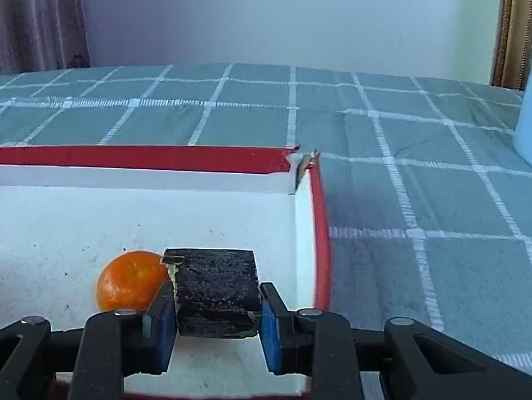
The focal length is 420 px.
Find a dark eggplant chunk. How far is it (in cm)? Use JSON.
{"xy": [216, 282], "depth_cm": 13.1}
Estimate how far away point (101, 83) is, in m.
0.57
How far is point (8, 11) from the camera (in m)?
1.04
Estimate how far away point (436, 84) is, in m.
0.55
